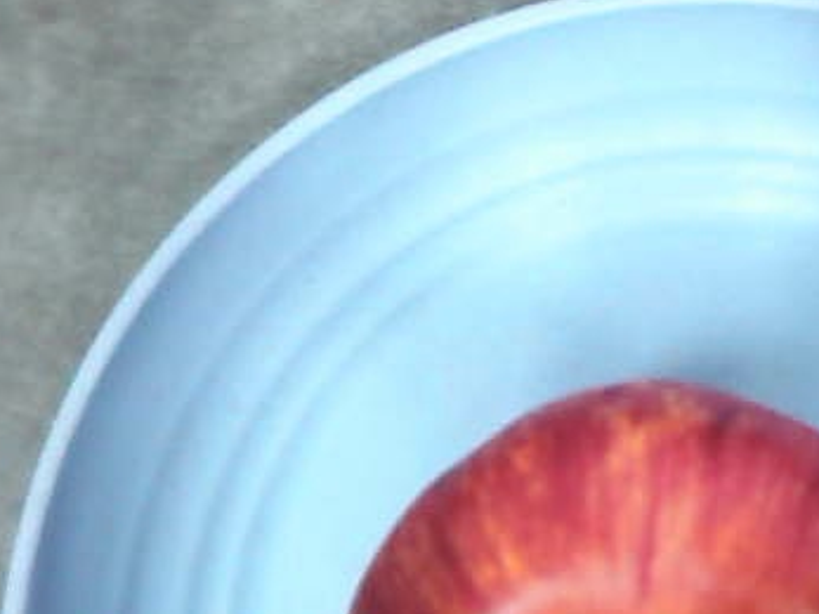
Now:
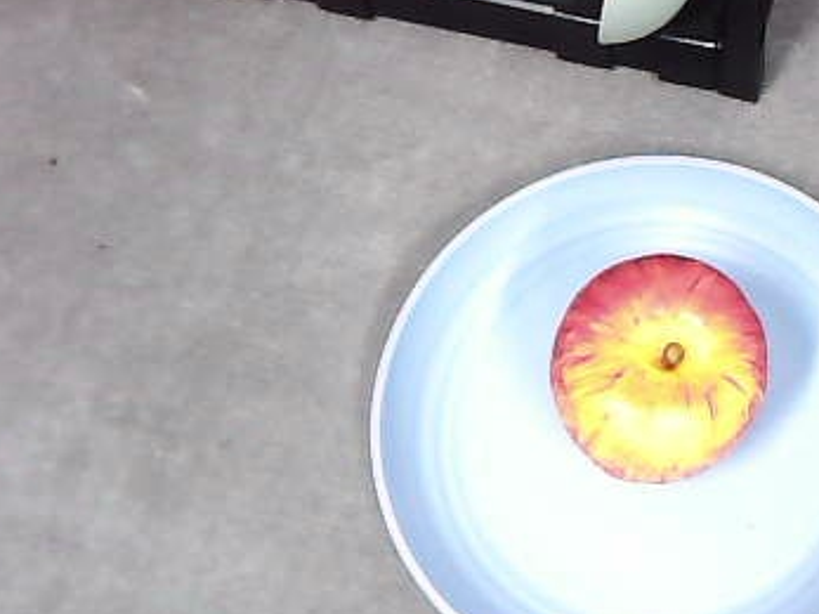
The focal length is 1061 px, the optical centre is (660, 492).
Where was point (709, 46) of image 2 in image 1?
out of view
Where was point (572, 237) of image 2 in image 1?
[487, 193]
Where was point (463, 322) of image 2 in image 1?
[240, 413]
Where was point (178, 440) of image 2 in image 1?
out of view
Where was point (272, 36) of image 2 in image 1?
out of view
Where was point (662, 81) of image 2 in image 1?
out of view
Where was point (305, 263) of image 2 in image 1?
out of view
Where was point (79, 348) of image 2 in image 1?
out of view
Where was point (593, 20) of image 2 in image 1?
out of view
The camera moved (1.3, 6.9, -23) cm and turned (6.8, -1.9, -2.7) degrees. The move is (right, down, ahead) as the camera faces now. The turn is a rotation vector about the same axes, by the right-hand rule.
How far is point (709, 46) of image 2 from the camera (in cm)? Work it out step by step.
Match in image 1: out of view, so can't triangulate
Depth by eye ≈ 40.6 cm
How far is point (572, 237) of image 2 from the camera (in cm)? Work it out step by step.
Match in image 1: (487, 193)
Lens distortion: small
Corrected for the turn = (487, 193) rotated by (-6.8, 1.9, 2.7) degrees = (538, 319)
Shift in y = 319 − 237 = 82 px
Pixels from centre = 319 − 492 = -173 px
Depth = (focal length × move down − pixels from centre × move ahead) ÷ shift = (1061 × 6.9 − (-173) × (-23)) ÷ 82 = (7320.9 − 3979) ÷ 82 = 3341.9 ÷ 82 = 40.8 cm
